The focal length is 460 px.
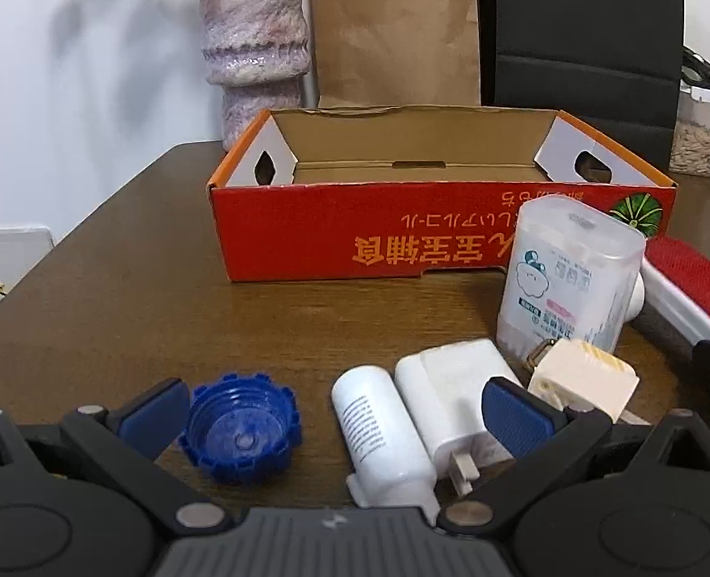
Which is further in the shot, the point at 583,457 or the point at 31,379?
the point at 31,379

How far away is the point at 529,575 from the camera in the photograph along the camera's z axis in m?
0.05

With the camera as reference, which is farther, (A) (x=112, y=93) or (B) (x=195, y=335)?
(A) (x=112, y=93)

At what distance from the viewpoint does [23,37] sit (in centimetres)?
54.4

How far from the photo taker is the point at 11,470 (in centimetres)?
5.8

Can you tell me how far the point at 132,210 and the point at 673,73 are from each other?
25.49 inches

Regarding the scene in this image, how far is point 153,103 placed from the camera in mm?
617

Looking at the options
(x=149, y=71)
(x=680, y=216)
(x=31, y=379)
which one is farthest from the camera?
(x=149, y=71)

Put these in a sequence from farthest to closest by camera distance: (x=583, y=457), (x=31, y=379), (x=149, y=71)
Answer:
(x=149, y=71) → (x=31, y=379) → (x=583, y=457)

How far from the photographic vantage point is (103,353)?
0.25 m

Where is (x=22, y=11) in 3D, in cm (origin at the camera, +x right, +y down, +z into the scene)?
(-56.2, -46.5, 51.6)

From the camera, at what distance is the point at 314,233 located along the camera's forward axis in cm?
28.4

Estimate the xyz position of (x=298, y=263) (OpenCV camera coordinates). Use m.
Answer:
(-0.037, -0.016, 0.298)

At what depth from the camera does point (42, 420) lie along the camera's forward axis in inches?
7.88

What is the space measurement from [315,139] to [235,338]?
285 mm

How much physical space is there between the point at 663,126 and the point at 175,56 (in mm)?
680

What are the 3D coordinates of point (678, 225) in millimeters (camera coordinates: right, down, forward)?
(327, -59, 375)

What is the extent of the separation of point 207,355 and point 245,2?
0.39 metres

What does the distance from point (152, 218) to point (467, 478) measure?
36.2 centimetres

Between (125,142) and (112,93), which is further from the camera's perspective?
(125,142)

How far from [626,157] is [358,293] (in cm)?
26.1

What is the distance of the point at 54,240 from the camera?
77.3 cm

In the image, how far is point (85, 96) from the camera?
0.61 metres
